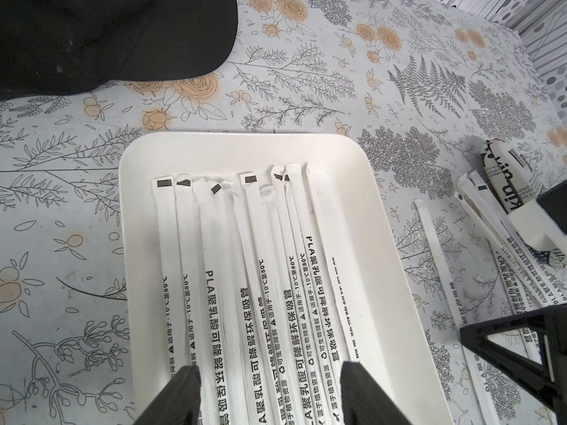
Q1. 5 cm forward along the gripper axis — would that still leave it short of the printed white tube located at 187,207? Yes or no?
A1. yes

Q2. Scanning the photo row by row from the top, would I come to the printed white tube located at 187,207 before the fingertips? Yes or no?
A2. yes

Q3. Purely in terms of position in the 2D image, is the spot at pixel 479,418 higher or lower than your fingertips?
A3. lower

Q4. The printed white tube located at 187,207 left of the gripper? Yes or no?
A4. yes

